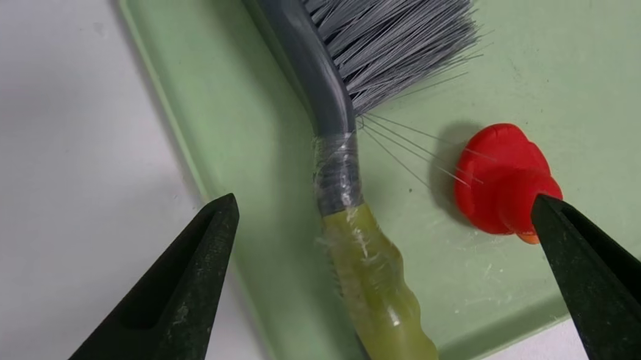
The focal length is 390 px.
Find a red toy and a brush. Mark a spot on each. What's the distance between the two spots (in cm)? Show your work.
Red toy: pixel (502, 180), depth ≈ 16.7 cm
Brush: pixel (353, 153), depth ≈ 15.0 cm
Gap across the image ≈ 6.4 cm
Depth gap = 16.7 − 15.0 = 1.7 cm
Distance = √(gap across the image² + depth gap²) = √(6.4² + 1.7²) = 6.6 cm
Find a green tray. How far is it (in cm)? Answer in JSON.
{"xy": [572, 91], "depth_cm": 19.7}
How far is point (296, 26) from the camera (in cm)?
13.4
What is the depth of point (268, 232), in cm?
18.1
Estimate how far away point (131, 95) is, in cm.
17.1
